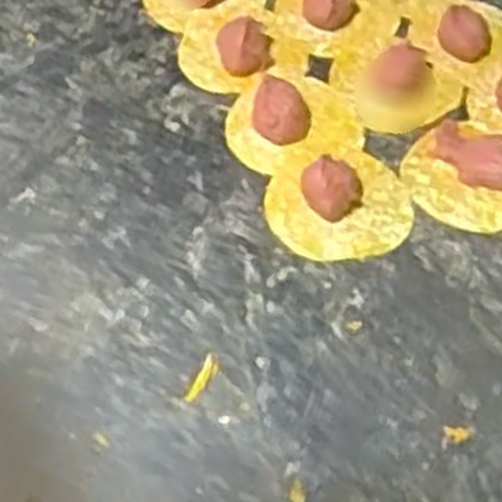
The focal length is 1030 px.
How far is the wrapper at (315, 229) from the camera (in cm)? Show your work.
Endpoints: (263, 207), (414, 207)
Real size ≈ 8.7 cm
Size in pixels = 414 - 263 = 151 px
Distance = focal length × real size / size in pixels = 1030 × 8.7 / 151 = 59.3 cm
